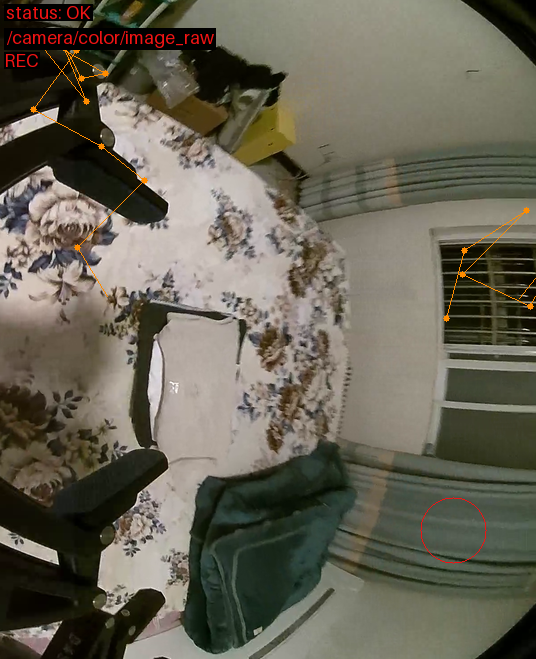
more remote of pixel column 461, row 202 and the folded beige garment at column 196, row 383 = pixel column 461, row 202
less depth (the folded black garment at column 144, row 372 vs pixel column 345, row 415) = the folded black garment at column 144, row 372
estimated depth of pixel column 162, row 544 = 61.6 cm
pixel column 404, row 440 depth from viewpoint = 135.7 cm
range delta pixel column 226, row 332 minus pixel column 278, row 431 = -42.7 cm
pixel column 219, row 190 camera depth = 78.3 cm
